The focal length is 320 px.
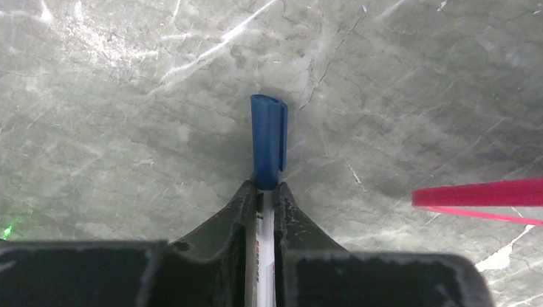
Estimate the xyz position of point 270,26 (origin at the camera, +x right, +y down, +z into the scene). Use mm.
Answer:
(-1, -48, 119)

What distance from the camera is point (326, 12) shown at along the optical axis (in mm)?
117

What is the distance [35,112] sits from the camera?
0.133 metres

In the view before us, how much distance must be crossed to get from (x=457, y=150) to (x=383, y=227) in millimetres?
53

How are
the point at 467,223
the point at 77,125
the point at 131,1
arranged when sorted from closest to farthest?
the point at 131,1 → the point at 77,125 → the point at 467,223

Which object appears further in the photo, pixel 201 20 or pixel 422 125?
pixel 422 125

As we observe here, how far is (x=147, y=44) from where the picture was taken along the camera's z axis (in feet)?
0.398

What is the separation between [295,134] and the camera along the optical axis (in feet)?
0.458

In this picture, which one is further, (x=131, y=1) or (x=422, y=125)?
(x=422, y=125)

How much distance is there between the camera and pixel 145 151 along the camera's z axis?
0.142 m

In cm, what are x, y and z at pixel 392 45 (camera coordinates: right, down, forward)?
(4.8, -4.3, 12.3)

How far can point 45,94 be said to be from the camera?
129 mm

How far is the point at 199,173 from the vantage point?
148mm

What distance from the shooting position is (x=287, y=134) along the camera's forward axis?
0.458 feet

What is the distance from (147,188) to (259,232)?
0.081 meters

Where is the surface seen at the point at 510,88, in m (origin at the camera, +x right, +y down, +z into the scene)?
(0.102, -0.028, 0.132)

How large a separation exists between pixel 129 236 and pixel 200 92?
87 millimetres

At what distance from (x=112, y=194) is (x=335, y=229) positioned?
11.0 centimetres

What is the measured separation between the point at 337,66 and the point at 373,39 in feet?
0.055

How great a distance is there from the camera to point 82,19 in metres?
0.117

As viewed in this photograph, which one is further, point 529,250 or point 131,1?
point 529,250

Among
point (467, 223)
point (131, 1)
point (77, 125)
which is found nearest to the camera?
point (131, 1)

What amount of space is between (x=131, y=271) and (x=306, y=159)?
0.116m
